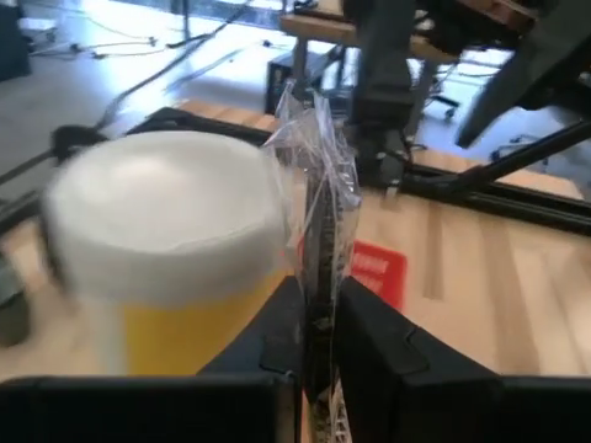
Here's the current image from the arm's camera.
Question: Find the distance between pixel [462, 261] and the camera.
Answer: 496mm.

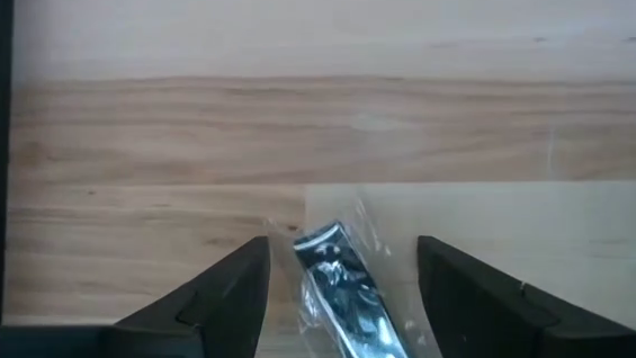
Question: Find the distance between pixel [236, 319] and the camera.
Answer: 72mm.

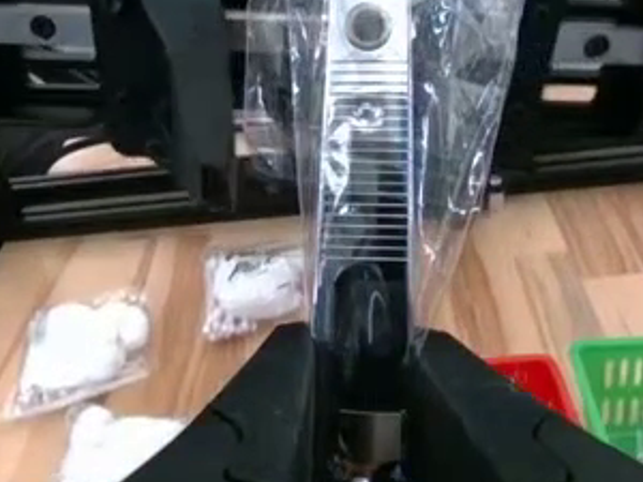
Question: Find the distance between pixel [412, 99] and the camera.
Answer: 97mm.

